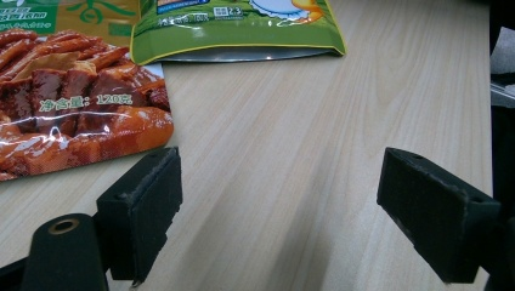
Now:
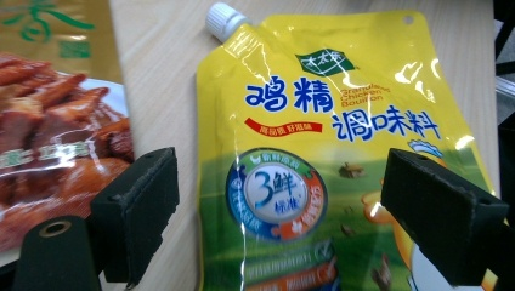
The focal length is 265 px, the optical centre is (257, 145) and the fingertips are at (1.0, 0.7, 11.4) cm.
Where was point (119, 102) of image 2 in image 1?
[156, 68]
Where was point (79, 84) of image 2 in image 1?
[124, 54]
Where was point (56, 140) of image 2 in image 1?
[108, 91]
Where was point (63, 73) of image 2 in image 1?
[112, 45]
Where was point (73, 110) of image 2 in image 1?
[120, 72]
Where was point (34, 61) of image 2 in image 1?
[91, 36]
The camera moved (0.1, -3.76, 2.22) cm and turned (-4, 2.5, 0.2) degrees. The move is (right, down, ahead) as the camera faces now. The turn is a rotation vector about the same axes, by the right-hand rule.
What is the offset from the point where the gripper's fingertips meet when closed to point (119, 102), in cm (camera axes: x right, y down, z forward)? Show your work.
In image 1: (156, 68)
Lens distortion: small
With the camera's turn undone = (156, 68) rotated by (4, -2.5, -0.2) degrees = (140, 46)
Shift in y = 46 − 102 = -56 px
Pixels from centre = 46 − 145 = -99 px
Depth = (focal length × move down − pixels from centre × move ahead) ÷ shift = (265 × (-3.76) − (-99) × 2.22) ÷ (-56) = (-996.4 − (-219.78)) ÷ (-56) = -776.62 ÷ (-56) = 13.9 cm
Right of the camera = (x − centre x) × depth ÷ focal length = (119 − 257) × 13.9 ÷ 265 = -7.2 cm
Down from the camera = (y − centre y) × depth ÷ focal length = (102 − 145) × 13.9 ÷ 265 = -2.3 cm
Offset = (right, down, depth) − fingertips = (-7.2, -2.3, 13.9) − (1.0, 0.7, 11.4) = (-8.2, -3.0, 2.5) cm
Is that point where the fingertips would close? no
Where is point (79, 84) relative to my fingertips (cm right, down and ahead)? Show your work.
In image 1: (124, 54)
Lens distortion: small
With the camera's turn undone = (124, 54) rotated by (4, -2.5, -0.2) degrees = (105, 31)
Shift in y = 31 − 84 = -53 px
Pixels from centre = 31 − 145 = -114 px
Depth = (focal length × move down − pixels from centre × move ahead) ÷ shift = (265 × (-3.76) − (-114) × 2.22) ÷ (-53) = (-996.4 − (-253.08)) ÷ (-53) = -743.32 ÷ (-53) = 14.0 cm
Right of the camera = (x − centre x) × depth ÷ focal length = (79 − 257) × 14.0 ÷ 265 = -9.4 cm
Down from the camera = (y − centre y) × depth ÷ focal length = (84 − 145) × 14.0 ÷ 265 = -3.2 cm
Offset = (right, down, depth) − fingertips = (-9.4, -3.2, 14.0) − (1.0, 0.7, 11.4) = (-10.4, -3.9, 2.6) cm
Is that point where the fingertips would close? no
